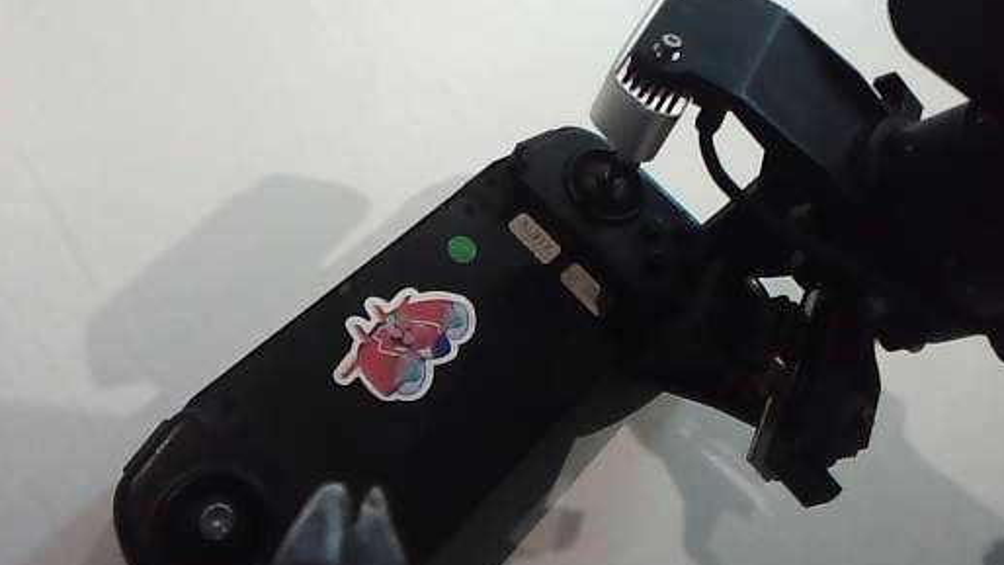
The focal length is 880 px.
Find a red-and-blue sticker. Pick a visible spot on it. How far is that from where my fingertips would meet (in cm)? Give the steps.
Where the fingertips would meet: pixel (349, 530), depth ≈ 9.5 cm
Red-and-blue sticker: pixel (413, 333), depth ≈ 29.1 cm
Ahead = object depth - fingertip depth = 29.1 - 9.5 = 19.6 cm
Right of the fingertips ≈ 0.2 cm
Down from the fingertips ≈ 1.4 cm
Distance = √(ahead² + right² + down²) = √(19.6² + 0.2² + 1.4²) = 19.7 cm
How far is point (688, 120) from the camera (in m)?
0.408
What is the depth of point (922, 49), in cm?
20.7
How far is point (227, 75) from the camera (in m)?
0.339
